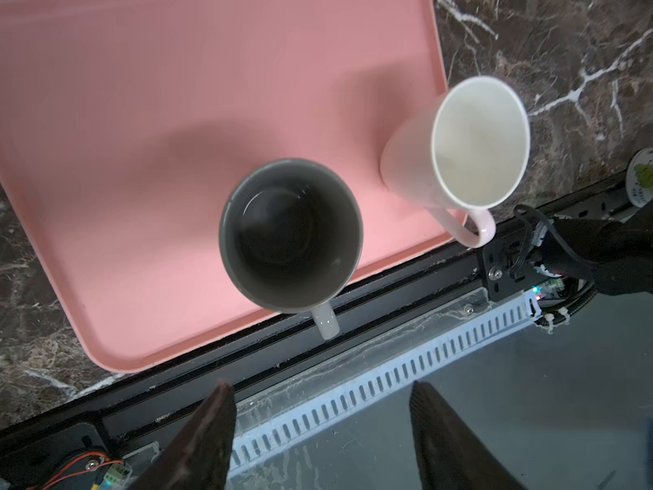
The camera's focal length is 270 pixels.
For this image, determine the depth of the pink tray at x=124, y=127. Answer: Approx. 21.8 cm.
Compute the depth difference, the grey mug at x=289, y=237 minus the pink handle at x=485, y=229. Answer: Approx. 4.9 cm.
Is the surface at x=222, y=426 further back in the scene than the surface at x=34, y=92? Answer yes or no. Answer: No.
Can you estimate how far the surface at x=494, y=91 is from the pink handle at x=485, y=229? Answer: Approx. 9.0 cm.
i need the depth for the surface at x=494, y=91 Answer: Approx. 19.1 cm.
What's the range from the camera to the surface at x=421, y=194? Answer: Approx. 21.9 cm.
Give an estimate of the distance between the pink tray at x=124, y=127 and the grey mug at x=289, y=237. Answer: Approx. 15.8 cm.
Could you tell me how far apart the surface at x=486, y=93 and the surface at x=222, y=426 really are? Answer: Approx. 23.4 cm.
